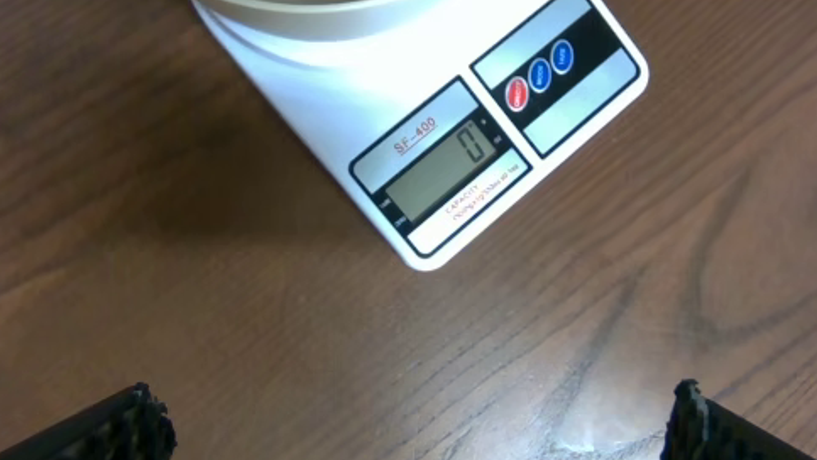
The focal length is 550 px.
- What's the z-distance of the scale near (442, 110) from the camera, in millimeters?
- 251 mm.
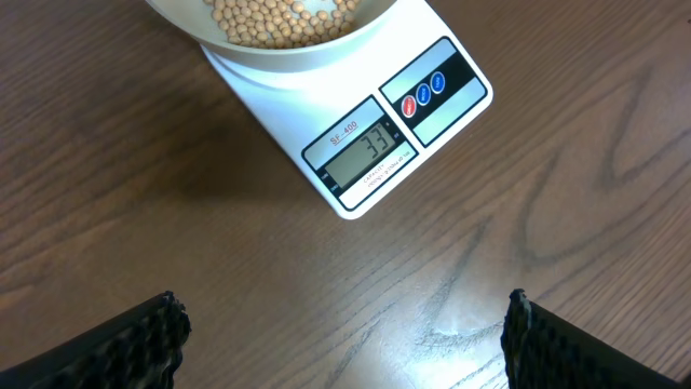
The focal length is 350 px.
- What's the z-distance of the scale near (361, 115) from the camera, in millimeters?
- 251 mm.
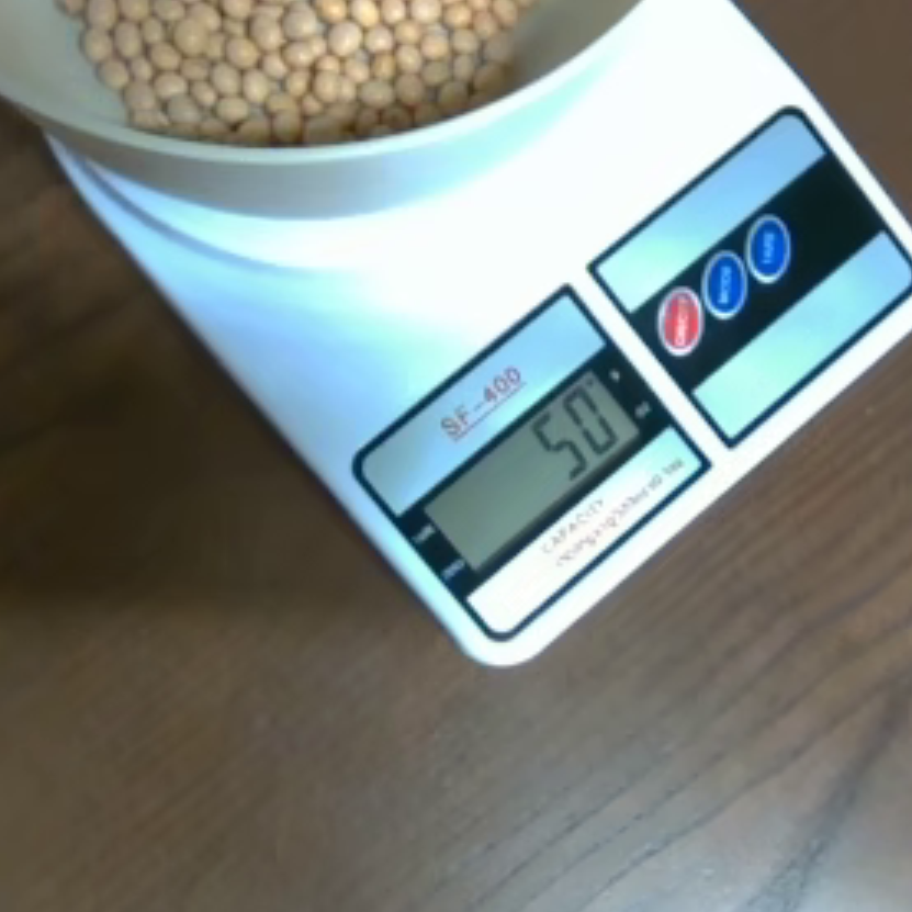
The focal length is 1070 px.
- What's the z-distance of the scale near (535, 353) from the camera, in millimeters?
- 251 mm.
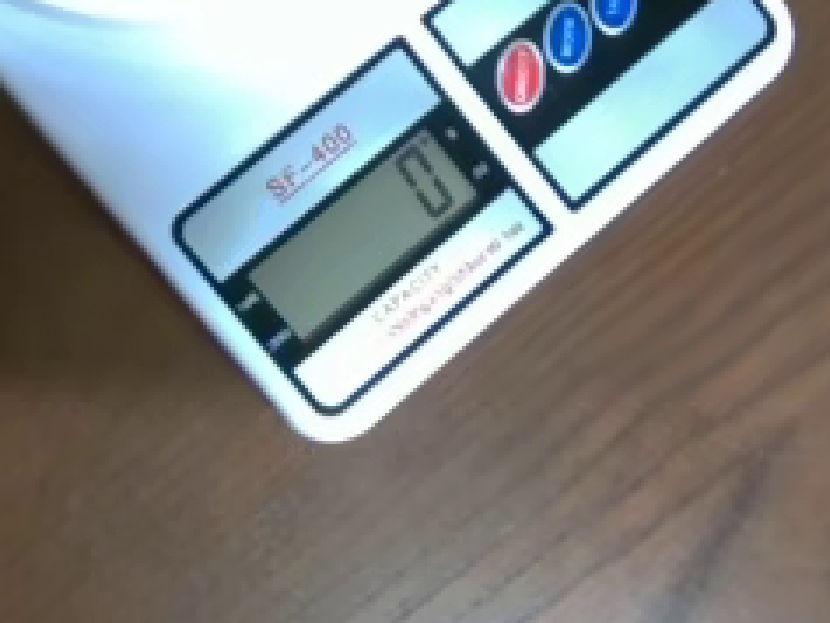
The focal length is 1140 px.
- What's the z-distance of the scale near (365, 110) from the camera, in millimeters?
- 252 mm.
